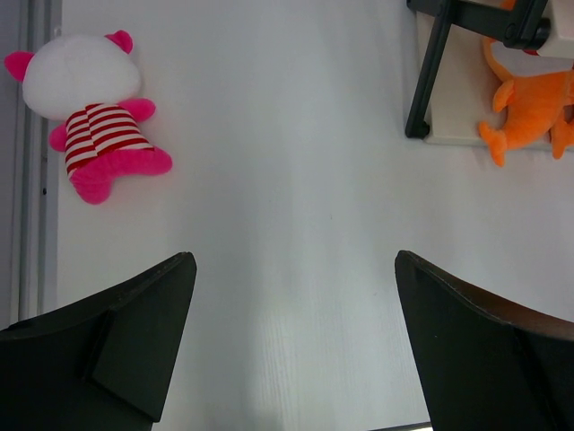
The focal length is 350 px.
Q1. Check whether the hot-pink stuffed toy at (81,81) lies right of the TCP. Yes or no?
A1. No.

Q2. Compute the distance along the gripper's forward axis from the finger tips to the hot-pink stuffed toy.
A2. Roughly 28.6 centimeters.

